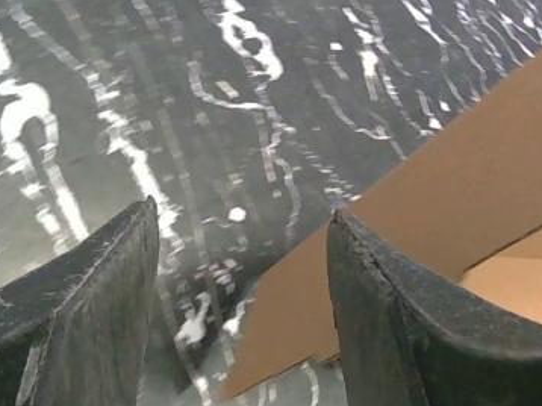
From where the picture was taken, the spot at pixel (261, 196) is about 0.28 m away.
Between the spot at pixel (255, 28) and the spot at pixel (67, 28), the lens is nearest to the spot at pixel (67, 28).
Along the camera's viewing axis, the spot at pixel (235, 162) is 0.28 m out.
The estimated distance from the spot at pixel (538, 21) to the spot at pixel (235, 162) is 0.37 m.
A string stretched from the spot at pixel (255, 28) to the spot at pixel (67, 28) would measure 0.10 m.
